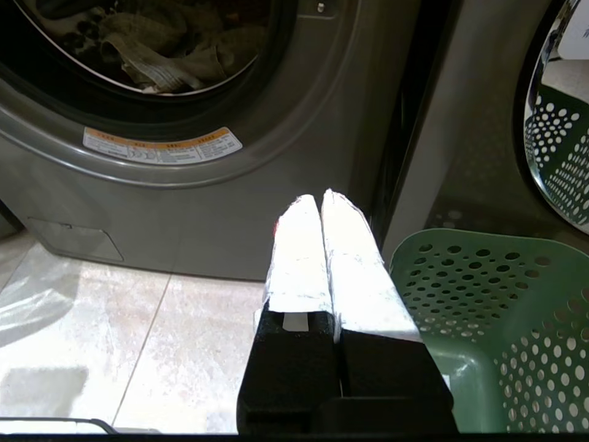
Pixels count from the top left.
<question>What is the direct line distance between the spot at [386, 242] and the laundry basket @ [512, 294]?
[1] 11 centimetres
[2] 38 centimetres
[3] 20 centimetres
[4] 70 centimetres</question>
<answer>[3] 20 centimetres</answer>
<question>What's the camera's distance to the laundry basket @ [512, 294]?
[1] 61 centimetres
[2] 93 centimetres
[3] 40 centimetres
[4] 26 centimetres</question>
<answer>[1] 61 centimetres</answer>
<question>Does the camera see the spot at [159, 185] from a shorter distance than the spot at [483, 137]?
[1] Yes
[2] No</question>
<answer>[2] No</answer>
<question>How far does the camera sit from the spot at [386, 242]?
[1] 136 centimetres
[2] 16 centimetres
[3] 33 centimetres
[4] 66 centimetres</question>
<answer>[4] 66 centimetres</answer>
